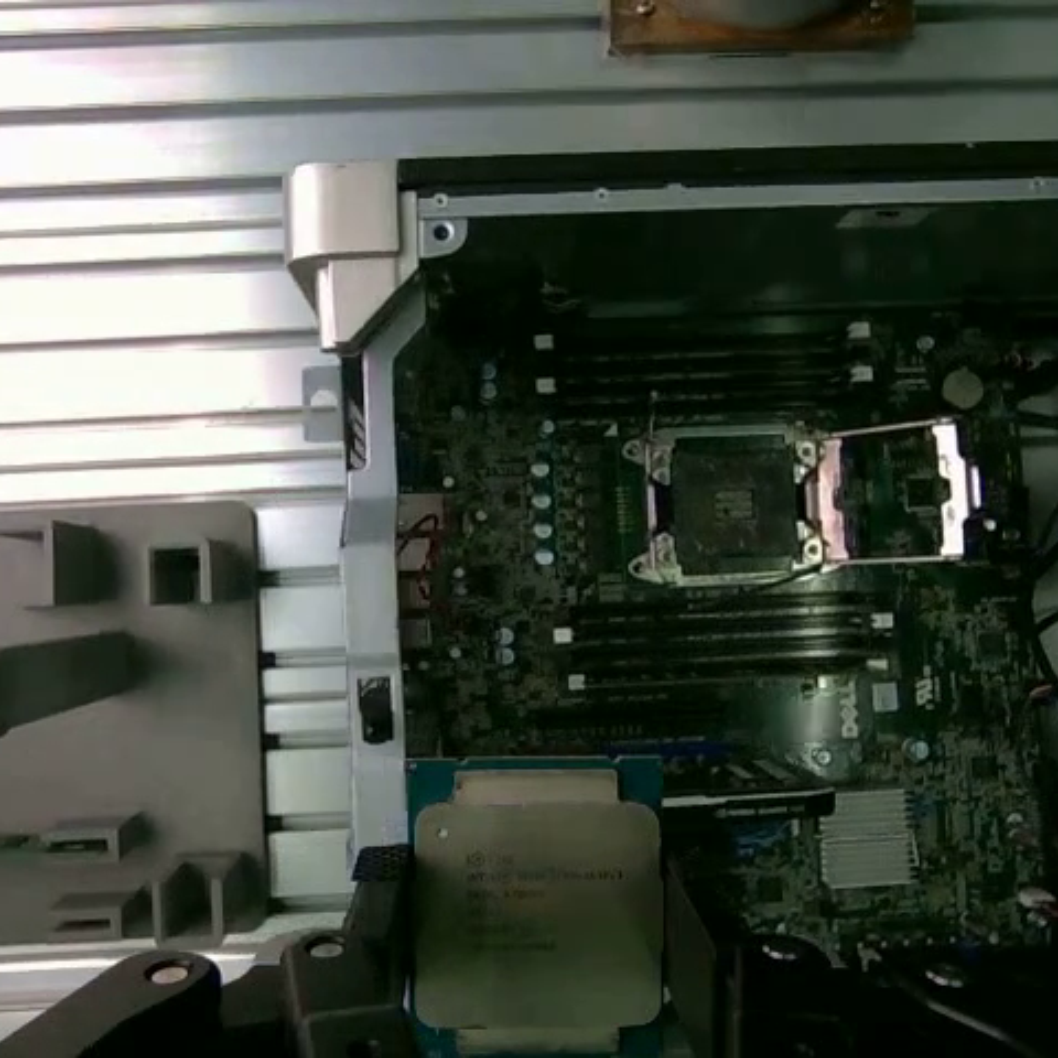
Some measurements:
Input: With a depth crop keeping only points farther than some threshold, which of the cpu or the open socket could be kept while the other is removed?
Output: The open socket.
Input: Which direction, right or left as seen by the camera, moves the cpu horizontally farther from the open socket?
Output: Left.
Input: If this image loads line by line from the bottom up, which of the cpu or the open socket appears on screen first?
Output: The cpu.
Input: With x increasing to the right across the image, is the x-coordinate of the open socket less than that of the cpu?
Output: No.
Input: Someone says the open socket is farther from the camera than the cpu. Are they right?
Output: Yes.
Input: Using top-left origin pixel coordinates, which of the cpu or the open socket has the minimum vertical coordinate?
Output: The open socket.
